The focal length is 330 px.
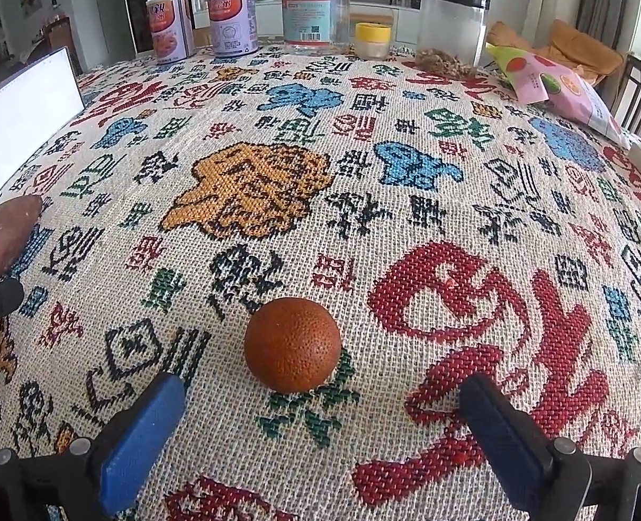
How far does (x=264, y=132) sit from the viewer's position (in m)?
0.217

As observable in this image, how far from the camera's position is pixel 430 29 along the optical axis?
302 mm

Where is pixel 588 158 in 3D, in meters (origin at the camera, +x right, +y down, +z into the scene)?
(0.260, -0.106, 0.227)

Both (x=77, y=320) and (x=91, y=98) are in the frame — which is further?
(x=91, y=98)

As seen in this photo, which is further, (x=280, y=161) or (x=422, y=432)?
(x=280, y=161)

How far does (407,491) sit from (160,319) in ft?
0.375

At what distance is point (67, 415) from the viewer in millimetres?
92

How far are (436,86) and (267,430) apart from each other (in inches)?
13.71

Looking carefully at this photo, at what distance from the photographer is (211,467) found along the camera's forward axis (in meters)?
0.087

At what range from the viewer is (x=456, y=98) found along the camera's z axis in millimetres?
278

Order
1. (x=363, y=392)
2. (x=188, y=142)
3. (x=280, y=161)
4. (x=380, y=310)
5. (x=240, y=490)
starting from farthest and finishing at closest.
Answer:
1. (x=188, y=142)
2. (x=280, y=161)
3. (x=380, y=310)
4. (x=363, y=392)
5. (x=240, y=490)

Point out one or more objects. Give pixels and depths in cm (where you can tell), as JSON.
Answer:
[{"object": "clear jar", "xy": [314, 11]}, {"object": "sweet potato", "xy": [5, 239]}, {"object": "small dark orange fruit", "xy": [293, 344], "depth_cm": 9.4}, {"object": "small yellow-lidded jar", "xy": [372, 40], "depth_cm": 33.1}, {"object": "clear container", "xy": [453, 27]}, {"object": "pink snack bag", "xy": [559, 85], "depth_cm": 25.7}]

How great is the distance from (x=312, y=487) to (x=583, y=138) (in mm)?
399

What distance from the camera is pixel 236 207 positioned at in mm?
166

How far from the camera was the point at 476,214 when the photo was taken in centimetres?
15.7

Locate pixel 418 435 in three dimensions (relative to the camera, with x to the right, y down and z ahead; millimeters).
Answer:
(33, 58, 94)

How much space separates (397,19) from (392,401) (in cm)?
267.1

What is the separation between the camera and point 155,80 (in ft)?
1.109
